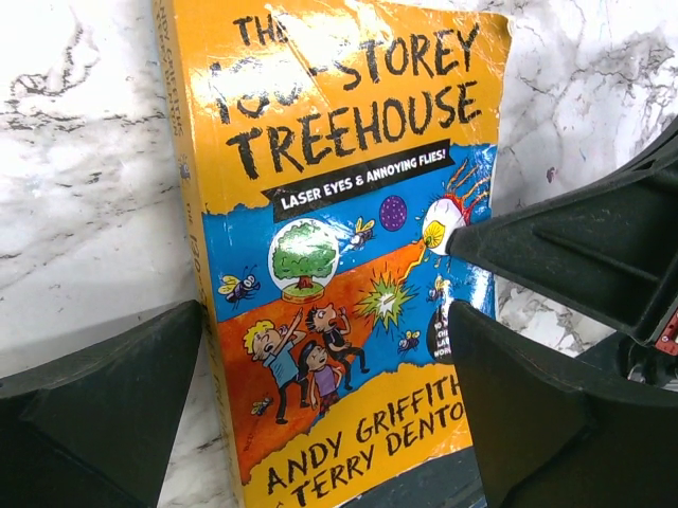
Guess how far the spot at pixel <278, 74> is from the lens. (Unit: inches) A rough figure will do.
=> 5 in
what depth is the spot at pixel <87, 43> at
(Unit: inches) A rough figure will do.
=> 5 in
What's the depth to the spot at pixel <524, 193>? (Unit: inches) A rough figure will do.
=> 10 in
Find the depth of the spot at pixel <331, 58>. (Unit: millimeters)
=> 141 mm
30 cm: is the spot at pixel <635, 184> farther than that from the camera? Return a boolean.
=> false
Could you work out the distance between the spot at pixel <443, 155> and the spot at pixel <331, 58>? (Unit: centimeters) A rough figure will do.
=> 6 cm
